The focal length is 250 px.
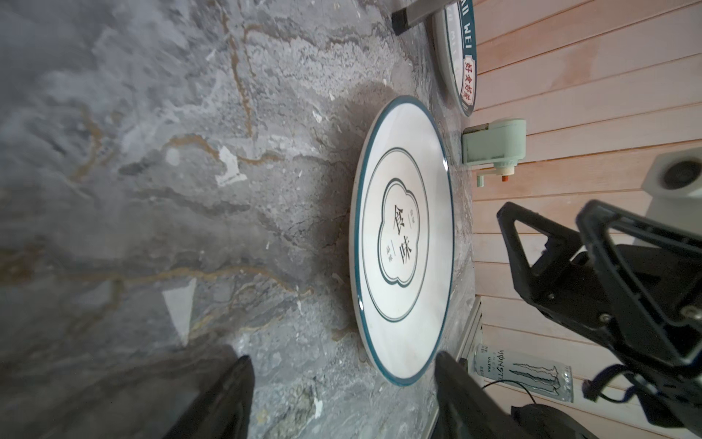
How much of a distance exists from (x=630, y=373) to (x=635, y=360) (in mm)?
33

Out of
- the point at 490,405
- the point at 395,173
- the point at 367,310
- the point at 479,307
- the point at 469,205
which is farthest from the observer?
the point at 479,307

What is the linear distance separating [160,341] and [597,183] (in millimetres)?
660

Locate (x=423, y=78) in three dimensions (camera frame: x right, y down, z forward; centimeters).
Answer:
(8.8, -15.3, 27.2)

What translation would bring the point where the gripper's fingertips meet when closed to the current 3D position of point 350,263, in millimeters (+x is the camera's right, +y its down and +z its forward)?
(4, -34, 27)

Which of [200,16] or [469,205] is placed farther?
[469,205]

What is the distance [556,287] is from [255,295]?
236mm

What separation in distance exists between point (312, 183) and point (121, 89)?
78 millimetres

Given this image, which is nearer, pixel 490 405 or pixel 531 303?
pixel 490 405

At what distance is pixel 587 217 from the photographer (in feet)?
0.44

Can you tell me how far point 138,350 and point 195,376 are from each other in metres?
0.02

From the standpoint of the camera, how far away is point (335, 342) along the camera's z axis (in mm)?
146

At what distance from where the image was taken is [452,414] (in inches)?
3.14

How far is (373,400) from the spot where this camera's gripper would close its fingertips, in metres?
0.11

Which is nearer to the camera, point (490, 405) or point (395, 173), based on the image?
point (490, 405)

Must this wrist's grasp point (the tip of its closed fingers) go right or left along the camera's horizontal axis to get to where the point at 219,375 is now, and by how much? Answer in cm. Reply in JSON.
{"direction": "left", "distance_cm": 4.6}

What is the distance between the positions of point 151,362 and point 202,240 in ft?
0.12

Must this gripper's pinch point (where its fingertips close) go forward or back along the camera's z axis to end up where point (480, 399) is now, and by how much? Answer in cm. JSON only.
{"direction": "back", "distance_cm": 2.5}

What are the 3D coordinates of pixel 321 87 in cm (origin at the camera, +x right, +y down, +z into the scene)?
(-1.3, -7.2, 13.7)

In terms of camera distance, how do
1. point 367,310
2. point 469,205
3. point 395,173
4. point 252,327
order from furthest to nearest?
point 469,205, point 395,173, point 367,310, point 252,327

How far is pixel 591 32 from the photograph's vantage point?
16.87 inches

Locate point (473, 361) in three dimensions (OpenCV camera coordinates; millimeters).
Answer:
(259, 254, 493)

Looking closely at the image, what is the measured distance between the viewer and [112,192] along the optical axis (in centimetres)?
6.8

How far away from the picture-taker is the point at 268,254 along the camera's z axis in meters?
0.11

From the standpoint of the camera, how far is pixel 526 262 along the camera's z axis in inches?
8.04

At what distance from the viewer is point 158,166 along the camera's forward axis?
0.252 feet

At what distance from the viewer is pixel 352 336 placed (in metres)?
0.16
